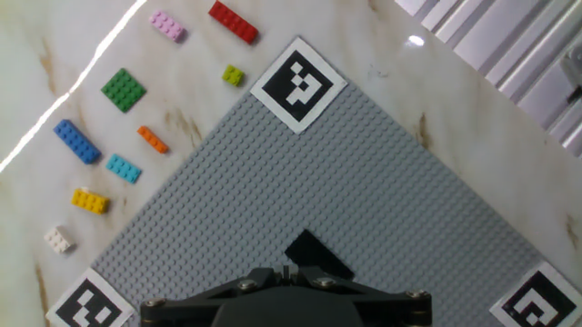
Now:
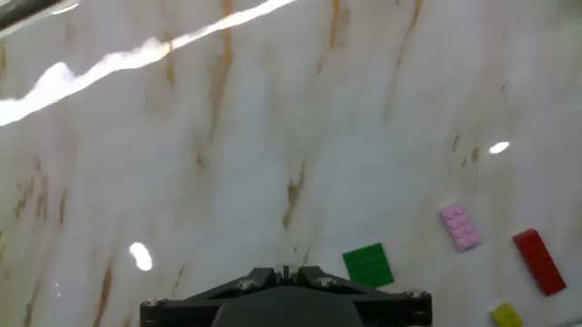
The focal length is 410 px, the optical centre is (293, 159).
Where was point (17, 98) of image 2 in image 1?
out of view
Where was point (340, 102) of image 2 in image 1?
out of view
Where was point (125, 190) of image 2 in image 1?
out of view
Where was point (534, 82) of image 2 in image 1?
out of view
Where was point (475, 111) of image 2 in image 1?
out of view
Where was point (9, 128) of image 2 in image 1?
out of view
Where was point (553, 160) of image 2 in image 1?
out of view
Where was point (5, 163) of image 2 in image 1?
out of view
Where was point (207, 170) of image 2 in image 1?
out of view
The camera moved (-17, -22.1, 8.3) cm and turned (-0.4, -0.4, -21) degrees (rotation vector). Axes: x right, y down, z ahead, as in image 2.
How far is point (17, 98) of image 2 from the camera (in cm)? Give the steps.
In image 1: out of view, so can't triangulate
Estimated depth ~ 34.9 cm
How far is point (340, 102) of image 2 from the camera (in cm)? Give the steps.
In image 1: out of view, so can't triangulate
Estimated depth ~ 32.8 cm
